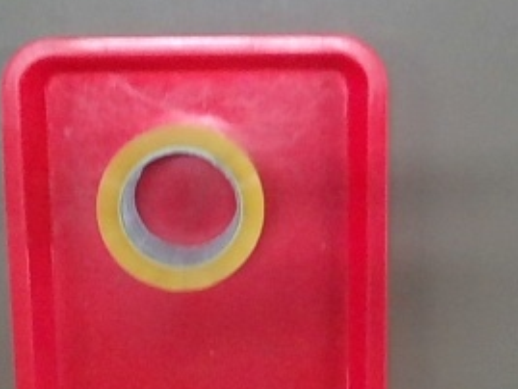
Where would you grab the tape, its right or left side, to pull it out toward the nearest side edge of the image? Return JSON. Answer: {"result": "left"}
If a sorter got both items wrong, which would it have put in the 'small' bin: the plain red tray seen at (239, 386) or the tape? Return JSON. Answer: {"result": "the plain red tray"}
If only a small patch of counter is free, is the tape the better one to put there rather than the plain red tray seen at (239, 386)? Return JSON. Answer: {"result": "yes"}
